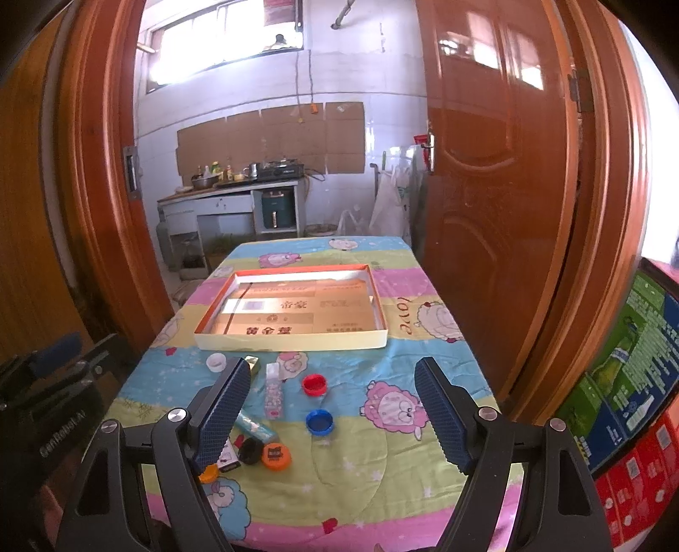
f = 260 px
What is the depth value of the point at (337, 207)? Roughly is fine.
2.2 m
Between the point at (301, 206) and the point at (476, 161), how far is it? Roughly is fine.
1.5 m
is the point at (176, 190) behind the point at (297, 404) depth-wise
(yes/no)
yes
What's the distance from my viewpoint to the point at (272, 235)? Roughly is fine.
2.0 m
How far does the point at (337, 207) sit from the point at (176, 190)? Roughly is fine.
1.4 m
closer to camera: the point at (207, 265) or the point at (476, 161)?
the point at (476, 161)
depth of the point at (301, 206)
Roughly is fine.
2.0 m
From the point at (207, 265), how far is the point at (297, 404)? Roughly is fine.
2.0 m
